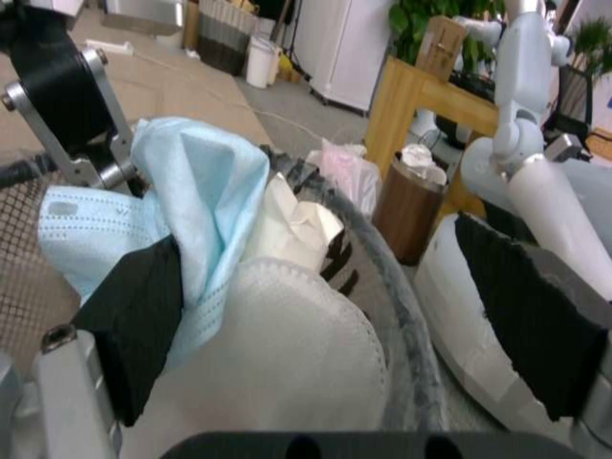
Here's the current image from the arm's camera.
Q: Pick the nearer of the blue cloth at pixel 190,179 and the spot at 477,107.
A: The blue cloth at pixel 190,179.
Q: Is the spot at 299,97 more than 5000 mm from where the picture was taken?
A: Nope.
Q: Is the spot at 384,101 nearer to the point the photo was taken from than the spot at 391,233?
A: Nope.
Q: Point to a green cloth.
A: I don't see any green cloth in this image.
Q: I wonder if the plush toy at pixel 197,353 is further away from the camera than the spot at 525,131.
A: No plush toy in view, so I can't say.
